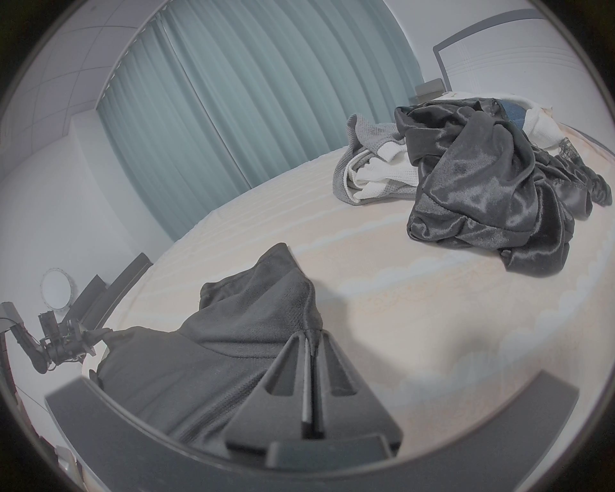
- deeper object, the spot at 427,255 vs the spot at 323,216: The spot at 323,216
- Distance (the spot at 291,214, the spot at 444,174): 259 mm
- range to the spot at 225,309: 153 mm
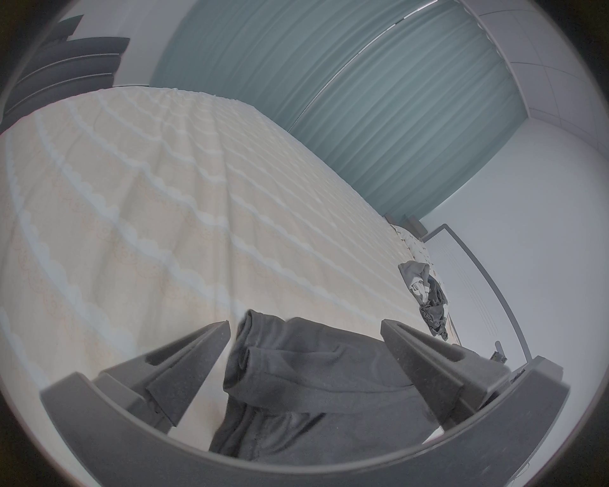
- deeper object, the spot at 397,189 vs the spot at 324,323: The spot at 397,189
- Distance (the spot at 397,189, the spot at 424,218): 595 mm
- range to the spot at 424,218: 1747 mm
